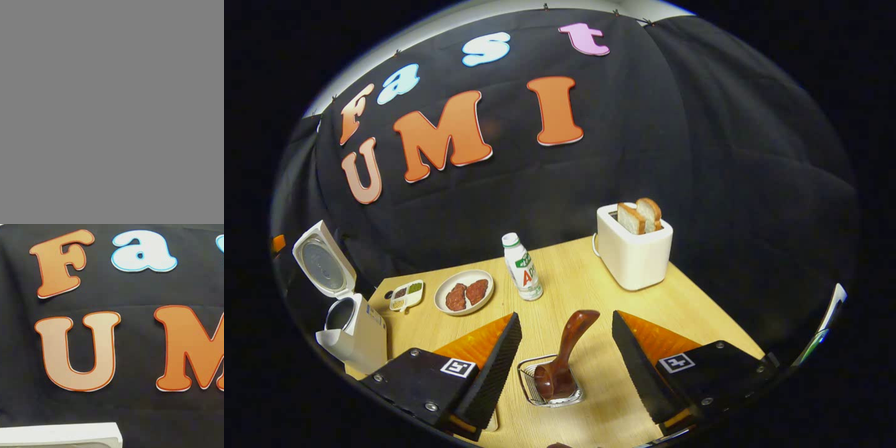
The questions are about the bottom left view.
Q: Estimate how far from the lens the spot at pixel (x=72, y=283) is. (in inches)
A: 32.1
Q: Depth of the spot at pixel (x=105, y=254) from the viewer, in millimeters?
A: 797
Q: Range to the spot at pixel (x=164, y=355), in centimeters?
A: 69.4
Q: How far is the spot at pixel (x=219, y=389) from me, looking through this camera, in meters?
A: 0.636
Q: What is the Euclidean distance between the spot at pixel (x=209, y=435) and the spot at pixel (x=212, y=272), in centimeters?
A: 65.4
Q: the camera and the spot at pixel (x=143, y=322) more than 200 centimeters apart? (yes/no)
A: No.
